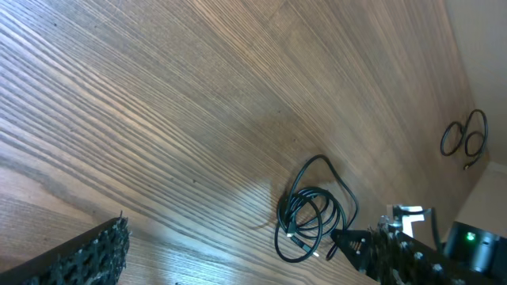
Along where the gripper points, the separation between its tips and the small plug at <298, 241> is 284 millimetres.
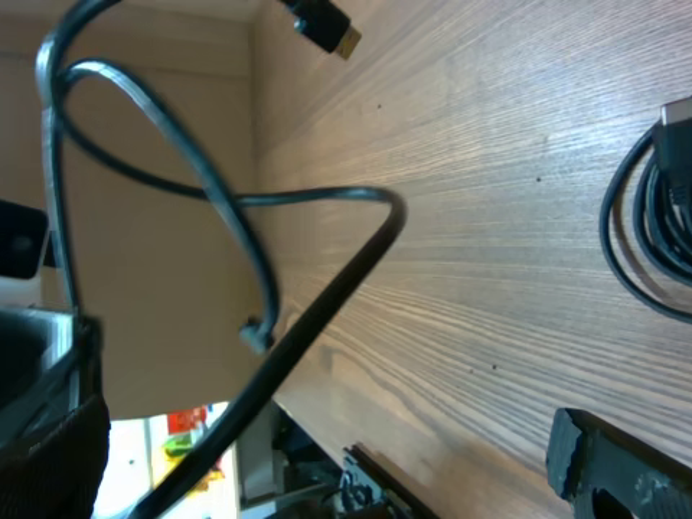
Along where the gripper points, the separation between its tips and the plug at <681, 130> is 150 millimetres.
